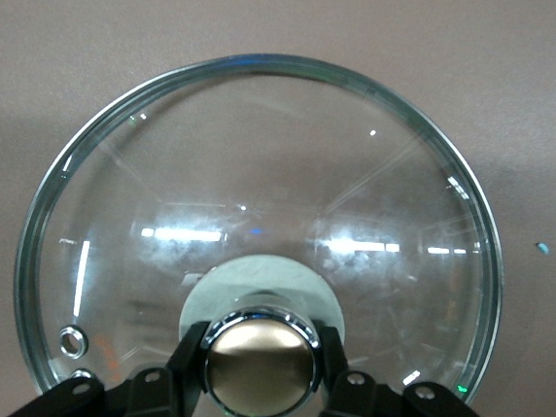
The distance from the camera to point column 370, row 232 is 7.9 in.
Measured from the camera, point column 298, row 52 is 7.4 in away.
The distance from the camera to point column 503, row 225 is 7.8 in.
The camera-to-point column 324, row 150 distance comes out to 7.6 in.
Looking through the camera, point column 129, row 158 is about 7.8 in away.
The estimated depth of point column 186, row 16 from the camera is 7.4 in.
